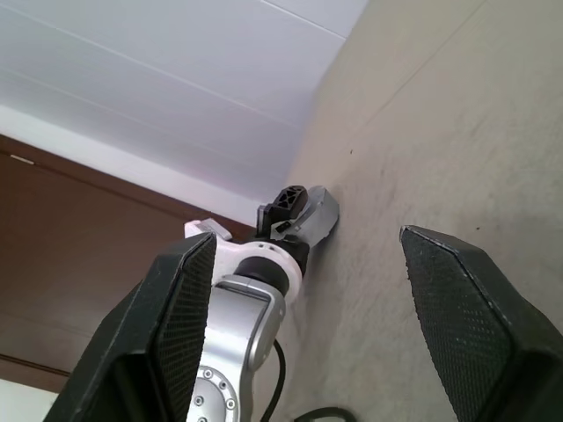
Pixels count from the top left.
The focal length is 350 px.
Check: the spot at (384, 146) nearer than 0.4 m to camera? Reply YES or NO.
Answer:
YES
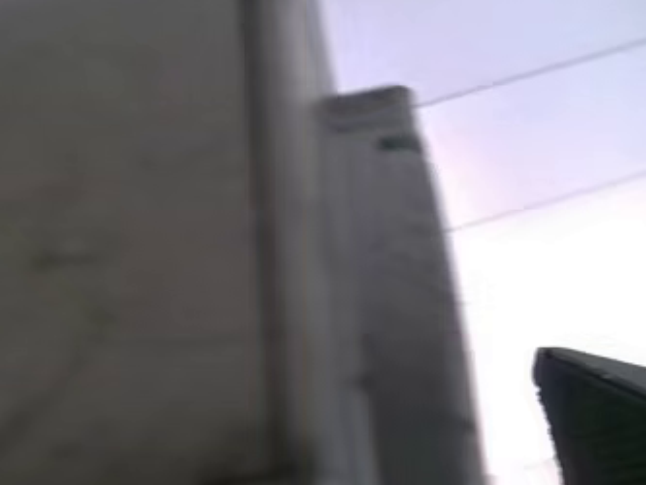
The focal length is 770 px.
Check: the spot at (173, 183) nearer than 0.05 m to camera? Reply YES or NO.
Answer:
NO
